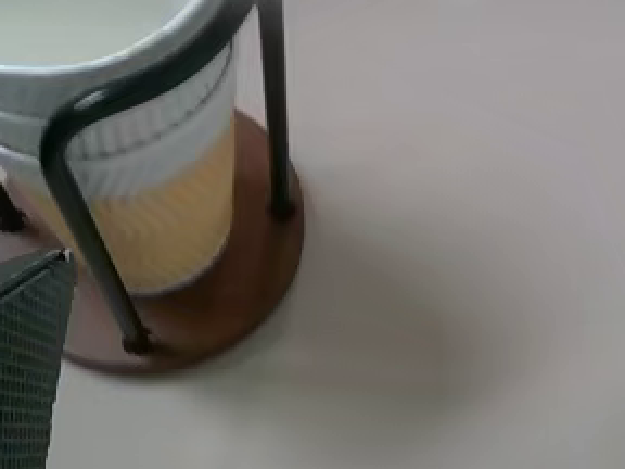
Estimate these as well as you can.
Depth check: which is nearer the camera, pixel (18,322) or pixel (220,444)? pixel (18,322)
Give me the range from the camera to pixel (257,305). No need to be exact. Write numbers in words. twenty-seven centimetres
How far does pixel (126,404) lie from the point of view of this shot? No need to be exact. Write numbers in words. twenty-six centimetres
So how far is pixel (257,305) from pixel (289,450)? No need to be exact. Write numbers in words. five centimetres
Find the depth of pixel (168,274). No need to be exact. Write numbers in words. twenty-five centimetres
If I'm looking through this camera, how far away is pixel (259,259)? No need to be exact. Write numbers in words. twenty-eight centimetres
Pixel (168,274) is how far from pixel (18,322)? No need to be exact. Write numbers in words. seventeen centimetres
